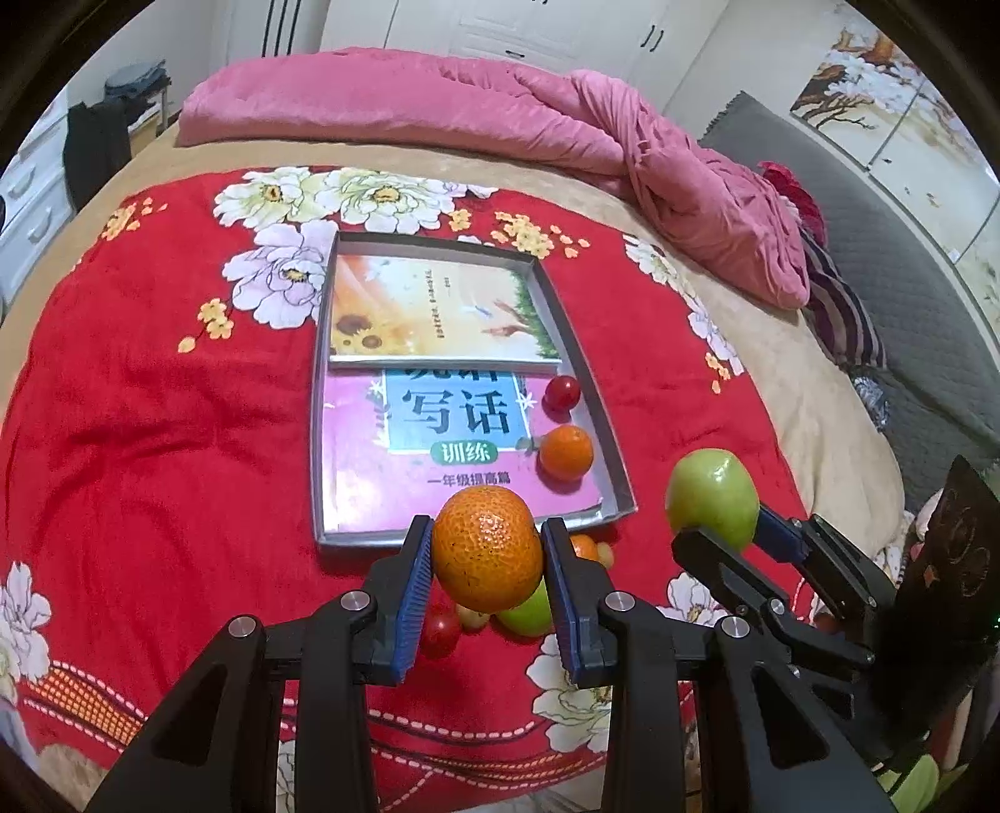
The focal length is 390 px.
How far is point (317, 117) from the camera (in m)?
0.446
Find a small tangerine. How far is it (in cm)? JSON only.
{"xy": [566, 452], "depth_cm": 27.7}
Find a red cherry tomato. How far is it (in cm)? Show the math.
Pixel: (563, 393)
Edges: (556, 413), (568, 376)
Span in pixels = √((568 − 556)² + (413 − 376)²) = 39 px
Actual span ≈ 3.3 cm
Distance from the camera = focal length × actual span ÷ span in pixels = 390 × 3.3 ÷ 39 = 33.0 cm
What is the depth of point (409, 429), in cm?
27.9
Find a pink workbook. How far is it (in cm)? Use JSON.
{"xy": [438, 451], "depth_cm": 27.7}
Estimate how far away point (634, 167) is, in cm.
62.6
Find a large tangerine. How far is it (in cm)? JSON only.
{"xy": [488, 549], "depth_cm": 9.8}
